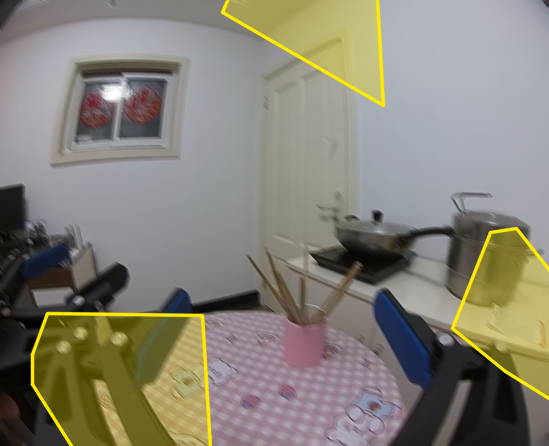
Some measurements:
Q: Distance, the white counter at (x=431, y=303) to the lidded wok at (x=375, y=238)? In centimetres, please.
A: It's about 27 centimetres.
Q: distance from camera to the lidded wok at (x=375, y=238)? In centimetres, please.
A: 67 centimetres or so.
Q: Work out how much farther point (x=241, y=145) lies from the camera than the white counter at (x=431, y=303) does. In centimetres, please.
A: by 135 centimetres
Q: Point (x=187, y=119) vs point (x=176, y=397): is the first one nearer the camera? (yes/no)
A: No.
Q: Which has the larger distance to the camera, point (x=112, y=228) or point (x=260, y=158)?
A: Point (x=260, y=158), by depth.
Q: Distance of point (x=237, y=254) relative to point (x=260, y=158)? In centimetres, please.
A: roughly 83 centimetres
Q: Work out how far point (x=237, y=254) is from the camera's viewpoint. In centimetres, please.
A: 191 centimetres from the camera.
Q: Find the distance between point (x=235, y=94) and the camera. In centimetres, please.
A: Its depth is about 171 centimetres.
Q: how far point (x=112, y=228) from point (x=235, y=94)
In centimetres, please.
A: I'd say 143 centimetres.
